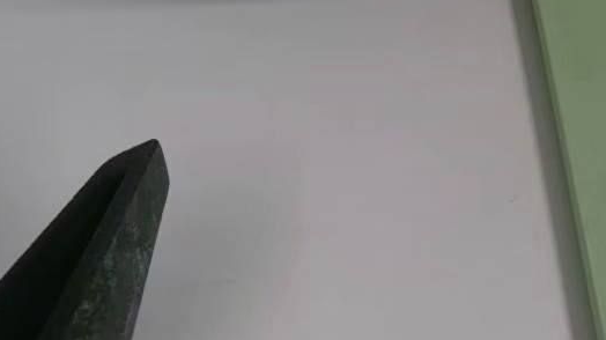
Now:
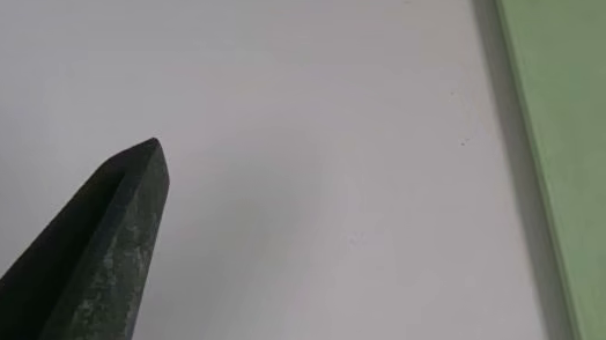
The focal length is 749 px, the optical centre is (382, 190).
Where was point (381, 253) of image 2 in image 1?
[434, 293]
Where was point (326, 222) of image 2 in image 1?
[387, 262]
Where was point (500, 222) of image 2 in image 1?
[542, 273]
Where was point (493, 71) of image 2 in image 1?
[542, 137]
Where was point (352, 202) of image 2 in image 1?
[410, 246]
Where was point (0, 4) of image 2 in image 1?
[113, 52]
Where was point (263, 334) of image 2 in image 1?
out of view
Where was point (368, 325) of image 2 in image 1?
out of view
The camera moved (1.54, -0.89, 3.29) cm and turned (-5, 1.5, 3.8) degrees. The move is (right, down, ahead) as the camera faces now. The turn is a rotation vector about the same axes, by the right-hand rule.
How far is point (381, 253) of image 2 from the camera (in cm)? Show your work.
Match in image 1: (434, 293)
Lens distortion: small
With the camera's turn undone = (434, 293) rotated by (5, -1.5, -3.8) degrees = (418, 224)
Parallax in x = 418 - 381 = 37 px
Pixels from centre = 418 - 382 = 36 px
Depth = (focal length × move right - pixels from centre × move ahead) / parallax = (749 × 1.54 - 36 × 3.29) / 37 = (1153.46 - 118.44) / 37 = 1035.02 / 37 = 28.0 cm
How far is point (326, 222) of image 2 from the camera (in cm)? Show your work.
Match in image 1: (387, 262)
Lens distortion: small
With the camera's turn undone = (387, 262) rotated by (5, -1.5, -3.8) degrees = (370, 197)
Parallax in x = 370 - 326 = 44 px
Pixels from centre = 370 - 382 = -12 px
Depth = (focal length × move right - pixels from centre × move ahead) / parallax = (749 × 1.54 - (-12) × 3.29) / 44 = (1153.46 - (-39.48)) / 44 = 1192.94 / 44 = 27.1 cm
